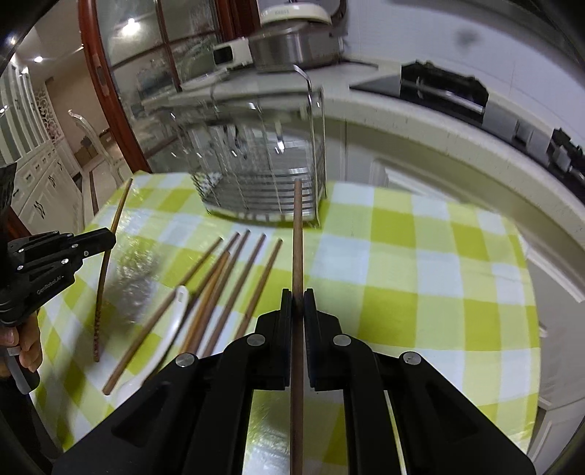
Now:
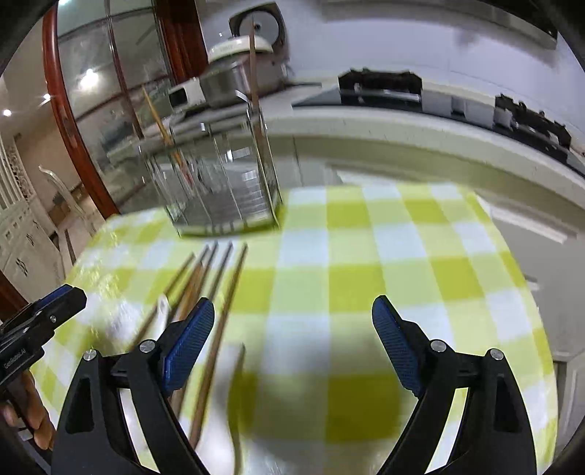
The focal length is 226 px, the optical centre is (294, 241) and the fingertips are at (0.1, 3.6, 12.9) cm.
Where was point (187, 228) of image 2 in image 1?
[216, 209]
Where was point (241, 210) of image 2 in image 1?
[282, 201]
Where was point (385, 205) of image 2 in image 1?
[433, 225]
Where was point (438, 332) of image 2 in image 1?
[453, 379]
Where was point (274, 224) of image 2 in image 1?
[315, 222]
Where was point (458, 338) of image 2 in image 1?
[467, 387]
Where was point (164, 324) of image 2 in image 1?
[181, 314]
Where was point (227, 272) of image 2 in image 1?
[256, 268]
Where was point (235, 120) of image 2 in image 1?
[291, 101]
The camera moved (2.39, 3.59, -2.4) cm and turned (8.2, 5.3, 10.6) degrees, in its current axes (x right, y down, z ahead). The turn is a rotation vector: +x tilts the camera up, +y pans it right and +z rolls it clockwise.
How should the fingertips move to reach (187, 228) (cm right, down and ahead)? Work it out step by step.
Match in image 1: (216, 209)
Lens distortion: small
With the camera's turn undone = (216, 209) rotated by (-8.2, -5.3, -10.6) degrees = (191, 258)
Disparity in y = 258 - 228 = 30 px
Pixels from centre = 258 - 241 = 17 px
Depth = (focal length × move down - pixels from centre × move ahead) / disparity = (226 × 3.59 - 17 × (-2.4)) / 30 = (811.34 - (-40.8)) / 30 = 852.14 / 30 = 28.4 cm
Right of the camera ≈ -14.6 cm
Down from the camera ≈ -1.8 cm
From the fingertips = (right, down, depth) - fingertips = (-14.6, -1.8, 28.4) - (0.1, 3.6, 12.9) = (-14.7, -5.4, 15.5) cm
Would closing now pinch that exact spot? no
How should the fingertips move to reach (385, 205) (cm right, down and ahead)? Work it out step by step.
Match in image 1: (433, 225)
Lens distortion: too large to triangulate
Depth ≈ 29.4 cm
Right of the camera ≈ 12.8 cm
Down from the camera ≈ -5.1 cm
From the fingertips = (right, down, depth) - fingertips = (12.8, -5.1, 29.4) - (0.1, 3.6, 12.9) = (12.7, -8.7, 16.5) cm
Would closing now pinch that exact spot? no
